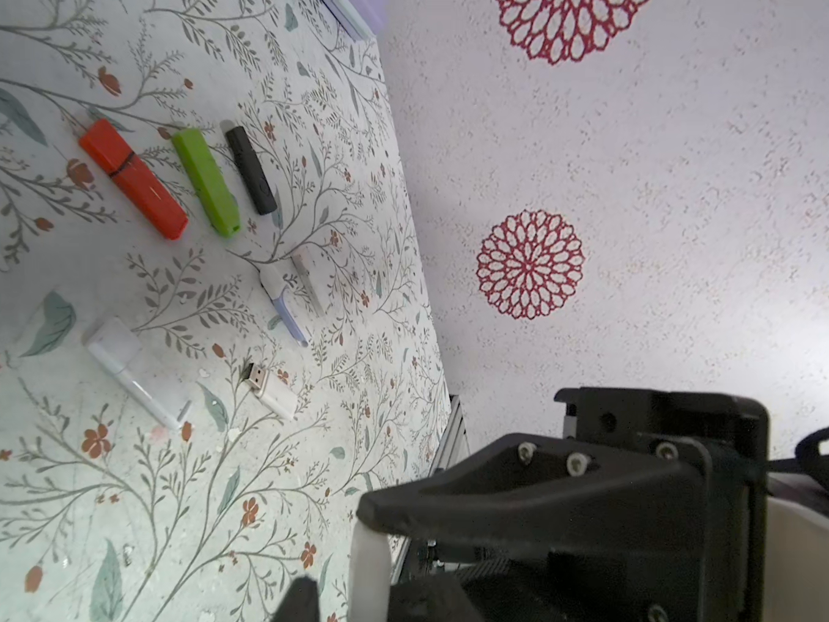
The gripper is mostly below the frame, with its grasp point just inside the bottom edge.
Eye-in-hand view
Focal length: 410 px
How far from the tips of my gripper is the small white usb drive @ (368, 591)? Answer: about 6 mm
